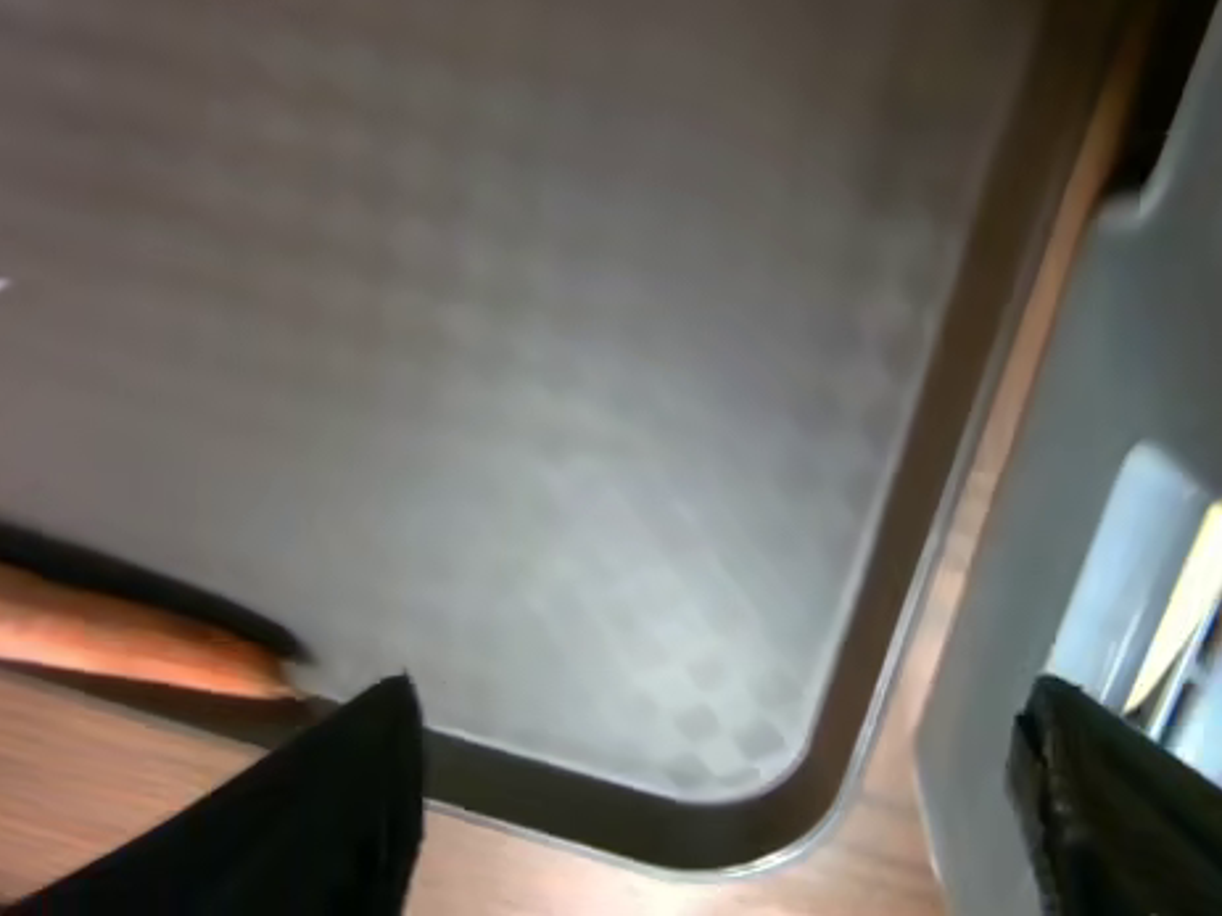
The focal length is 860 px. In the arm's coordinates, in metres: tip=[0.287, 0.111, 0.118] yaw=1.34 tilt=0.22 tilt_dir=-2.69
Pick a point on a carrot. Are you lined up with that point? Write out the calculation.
Carrot: pixel (72, 626)
Where the gripper would land: (780, 453)
Error right in the picture ≈ -0.198 m
Error up in the picture ≈ -0.056 m
Picture right, in the arm's axes = (cos(yaw), sin(yaw)) = (cos(1.34), sin(1.34)) = (0.229, 0.973)
Picture up, in the arm's axes = (-sin(yaw), cos(yaw)) = (-0.973, 0.229)
Move = error right · picture right + error up · picture up = -0.198 · (0.229, 0.973) + (-0.056) · (-0.973, 0.229) = (0.009, -0.205) m
New position = tip + move = (0.287, 0.111) + (0.009, -0.205) = (0.296, -0.094) m
Length of the move = √(0.009² + (-0.205)²) = 0.205 m
Lined up (within 0.02 m)? 0.205 ≥ 0.02, so no
